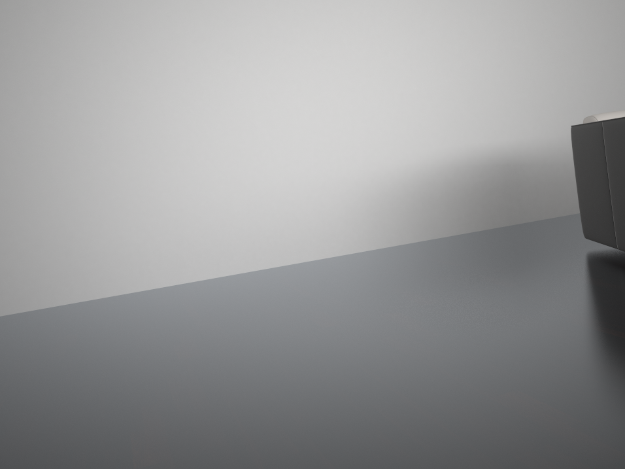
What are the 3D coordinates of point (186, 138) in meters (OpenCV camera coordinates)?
(-0.76, -0.58, 3.44)

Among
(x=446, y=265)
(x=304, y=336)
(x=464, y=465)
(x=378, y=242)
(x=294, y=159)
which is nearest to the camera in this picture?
(x=464, y=465)

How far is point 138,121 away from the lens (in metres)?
3.33

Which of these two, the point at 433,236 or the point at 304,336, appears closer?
the point at 304,336

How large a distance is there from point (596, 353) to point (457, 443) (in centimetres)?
63

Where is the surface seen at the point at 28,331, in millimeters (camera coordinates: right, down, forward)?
(-1319, 444, 2743)

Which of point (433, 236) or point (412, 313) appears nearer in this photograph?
point (412, 313)

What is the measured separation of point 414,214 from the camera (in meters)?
4.00

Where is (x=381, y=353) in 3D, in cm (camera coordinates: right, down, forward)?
(22, 37, 186)

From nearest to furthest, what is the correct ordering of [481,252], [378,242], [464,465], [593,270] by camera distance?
[464,465] < [593,270] < [481,252] < [378,242]

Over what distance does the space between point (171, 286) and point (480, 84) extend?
8.46 feet

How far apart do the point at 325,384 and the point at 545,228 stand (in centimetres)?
279

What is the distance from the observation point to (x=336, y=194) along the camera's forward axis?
12.4 ft

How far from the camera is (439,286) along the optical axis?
2.65m

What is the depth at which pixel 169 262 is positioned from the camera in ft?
11.4

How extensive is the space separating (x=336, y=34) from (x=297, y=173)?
0.97m

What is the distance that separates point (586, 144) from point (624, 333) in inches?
55.1

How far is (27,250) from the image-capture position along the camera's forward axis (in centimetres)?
319

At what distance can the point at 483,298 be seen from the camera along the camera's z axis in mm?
2355

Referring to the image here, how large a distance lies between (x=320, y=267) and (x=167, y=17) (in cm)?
176

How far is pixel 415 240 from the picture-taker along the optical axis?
4.02 metres

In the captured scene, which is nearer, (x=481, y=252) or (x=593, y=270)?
(x=593, y=270)

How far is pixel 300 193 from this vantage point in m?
3.71
